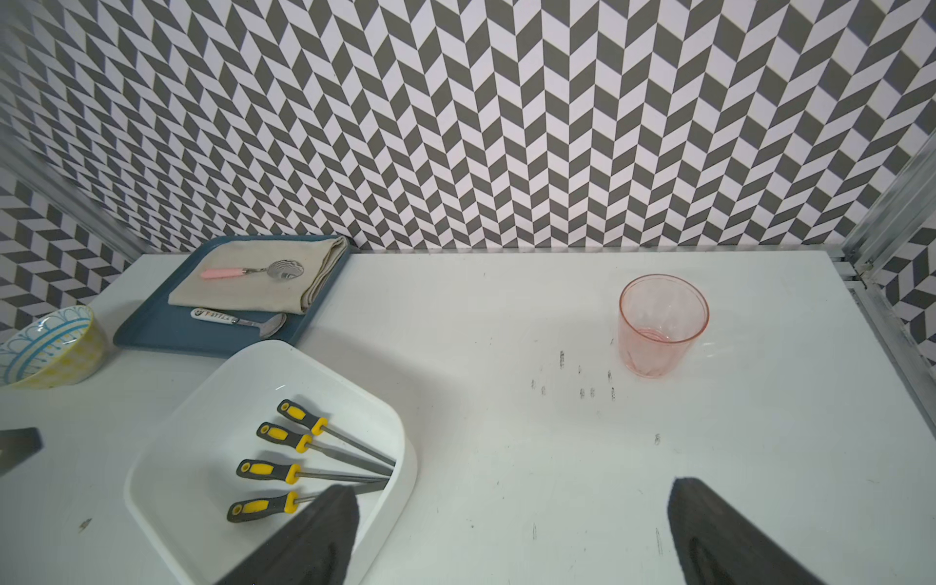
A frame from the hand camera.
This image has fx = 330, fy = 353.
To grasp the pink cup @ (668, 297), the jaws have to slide right.
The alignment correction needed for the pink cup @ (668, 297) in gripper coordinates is 17.2 cm to the right and 5.1 cm down.
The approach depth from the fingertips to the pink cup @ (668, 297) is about 22.7 cm.
